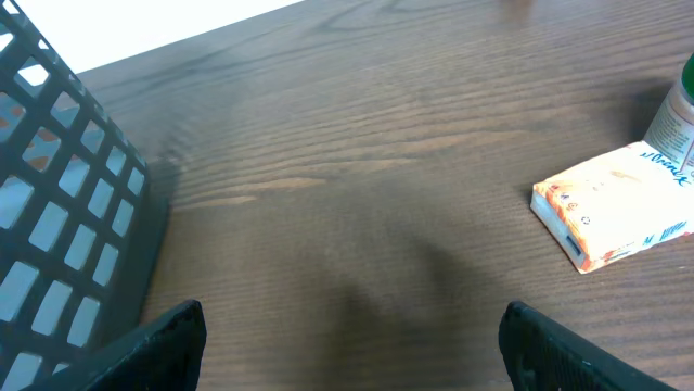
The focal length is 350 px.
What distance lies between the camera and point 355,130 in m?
0.315

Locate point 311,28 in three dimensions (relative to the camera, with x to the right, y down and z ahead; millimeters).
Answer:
(-47, -212, 444)

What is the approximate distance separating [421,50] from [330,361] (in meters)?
0.302

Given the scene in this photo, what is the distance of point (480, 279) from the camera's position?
0.694 ft

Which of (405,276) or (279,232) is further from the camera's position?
(279,232)

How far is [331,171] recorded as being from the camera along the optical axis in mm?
295

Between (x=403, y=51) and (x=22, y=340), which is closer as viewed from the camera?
(x=22, y=340)

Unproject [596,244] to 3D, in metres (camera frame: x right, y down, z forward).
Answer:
(0.130, 0.025, 0.183)

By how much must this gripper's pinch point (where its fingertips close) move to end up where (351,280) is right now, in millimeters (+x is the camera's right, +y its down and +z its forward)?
(3, 22, 138)

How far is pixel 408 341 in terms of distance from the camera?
7.96 inches

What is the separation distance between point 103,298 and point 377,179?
0.659 feet

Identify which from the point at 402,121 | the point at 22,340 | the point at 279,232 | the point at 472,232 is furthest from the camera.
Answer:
the point at 402,121

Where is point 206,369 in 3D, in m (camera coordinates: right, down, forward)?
(-0.091, 0.111, 0.223)

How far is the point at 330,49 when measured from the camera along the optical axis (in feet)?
1.331

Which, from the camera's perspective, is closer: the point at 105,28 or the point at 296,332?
the point at 296,332

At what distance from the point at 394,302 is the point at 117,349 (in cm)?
16.9

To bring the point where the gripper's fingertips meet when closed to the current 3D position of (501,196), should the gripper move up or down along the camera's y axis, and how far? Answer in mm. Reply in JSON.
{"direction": "up", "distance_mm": 34}

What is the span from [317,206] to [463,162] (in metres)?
0.117

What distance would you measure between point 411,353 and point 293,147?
20.3 centimetres

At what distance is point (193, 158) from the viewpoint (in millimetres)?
352

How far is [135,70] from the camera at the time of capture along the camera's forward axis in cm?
50.9

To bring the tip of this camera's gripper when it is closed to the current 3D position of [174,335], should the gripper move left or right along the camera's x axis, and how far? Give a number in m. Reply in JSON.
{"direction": "left", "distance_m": 0.041}

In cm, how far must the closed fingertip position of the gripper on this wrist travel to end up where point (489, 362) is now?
13.0

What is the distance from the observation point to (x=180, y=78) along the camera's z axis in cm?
45.8

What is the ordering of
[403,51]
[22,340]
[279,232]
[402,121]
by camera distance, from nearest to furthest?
[22,340], [279,232], [402,121], [403,51]

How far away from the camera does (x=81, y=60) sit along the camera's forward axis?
55.7cm
